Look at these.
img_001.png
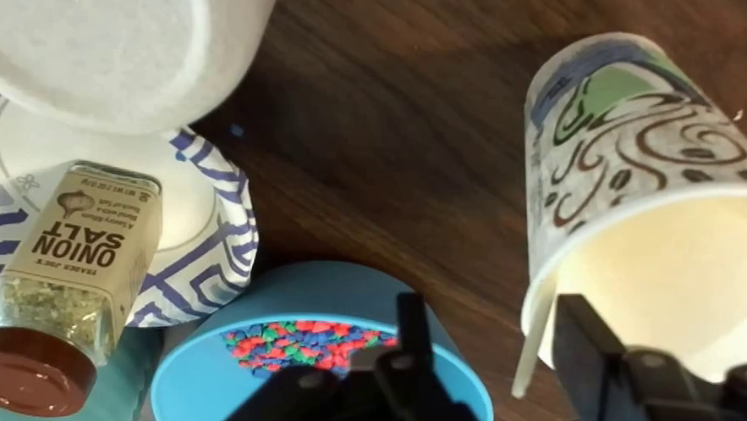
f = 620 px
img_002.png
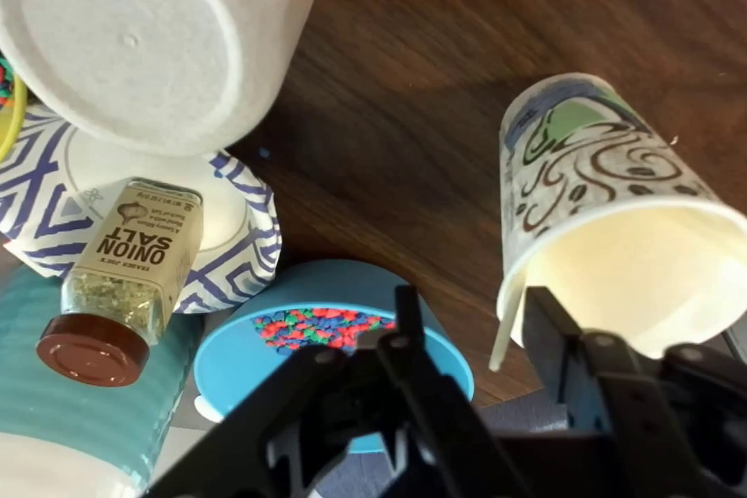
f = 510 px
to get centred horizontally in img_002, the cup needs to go left.
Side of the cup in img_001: right.
